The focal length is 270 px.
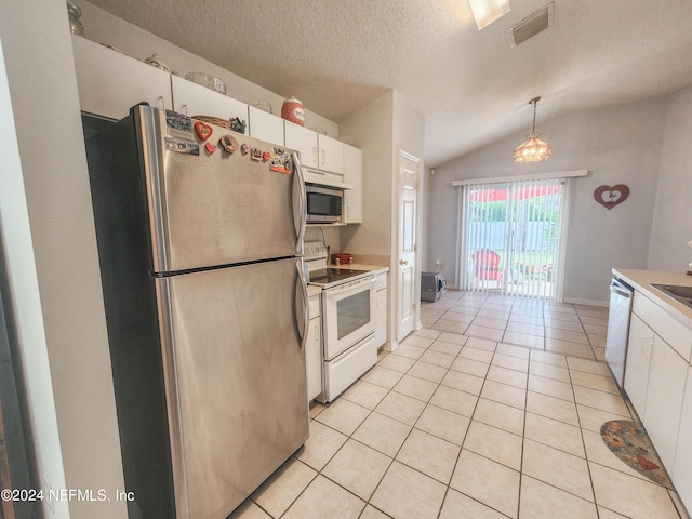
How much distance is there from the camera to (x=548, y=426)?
1715mm

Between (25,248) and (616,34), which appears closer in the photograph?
(25,248)

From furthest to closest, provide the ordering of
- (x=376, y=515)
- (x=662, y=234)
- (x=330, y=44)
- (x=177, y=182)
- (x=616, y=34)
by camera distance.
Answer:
(x=662, y=234), (x=616, y=34), (x=330, y=44), (x=376, y=515), (x=177, y=182)

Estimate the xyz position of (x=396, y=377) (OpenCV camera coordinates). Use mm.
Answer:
(434, 1021, 2293)

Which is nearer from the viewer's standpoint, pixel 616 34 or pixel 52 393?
pixel 52 393

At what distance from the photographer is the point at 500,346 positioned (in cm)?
287

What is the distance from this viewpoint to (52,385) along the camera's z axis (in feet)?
2.38

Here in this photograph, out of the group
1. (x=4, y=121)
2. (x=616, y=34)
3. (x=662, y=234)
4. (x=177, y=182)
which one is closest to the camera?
(x=4, y=121)

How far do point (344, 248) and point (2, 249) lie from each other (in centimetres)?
248

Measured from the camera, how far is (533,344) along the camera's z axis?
9.55 ft

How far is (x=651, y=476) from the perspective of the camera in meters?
1.35

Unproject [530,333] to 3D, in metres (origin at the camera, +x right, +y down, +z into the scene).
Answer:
(2.22, 0.89, 3.20)

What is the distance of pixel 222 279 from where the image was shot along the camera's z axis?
107 centimetres

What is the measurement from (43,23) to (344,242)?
8.14ft

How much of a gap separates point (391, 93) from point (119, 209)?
2.37 meters

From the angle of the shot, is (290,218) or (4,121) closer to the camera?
(4,121)

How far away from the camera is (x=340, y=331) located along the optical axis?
1979 millimetres

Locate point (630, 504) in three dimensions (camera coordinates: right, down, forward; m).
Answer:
(1.31, 1.12, 1.22)

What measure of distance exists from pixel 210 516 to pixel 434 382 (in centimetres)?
173

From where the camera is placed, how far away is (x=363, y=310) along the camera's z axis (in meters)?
2.27

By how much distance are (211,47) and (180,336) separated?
1.81 m

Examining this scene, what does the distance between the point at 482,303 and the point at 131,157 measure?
15.7ft

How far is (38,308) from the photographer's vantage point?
2.31 ft
